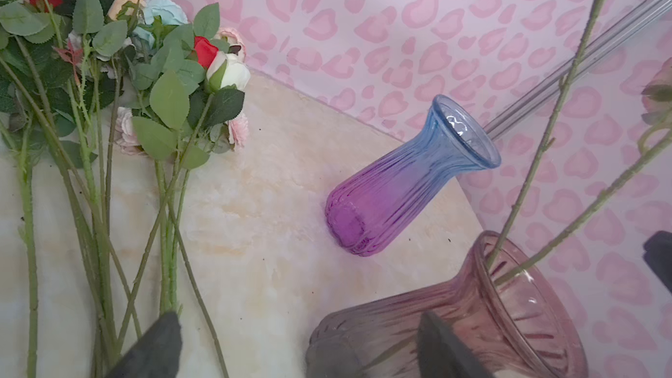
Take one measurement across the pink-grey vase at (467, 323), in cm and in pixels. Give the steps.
Real span ≈ 22.4 cm
Opposite edges: (306, 362), (560, 302)
Span in the image = √((560 - 306)² + (362 - 302)²) = 261 px
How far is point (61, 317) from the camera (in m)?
0.249
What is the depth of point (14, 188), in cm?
28.2
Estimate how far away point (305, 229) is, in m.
0.449
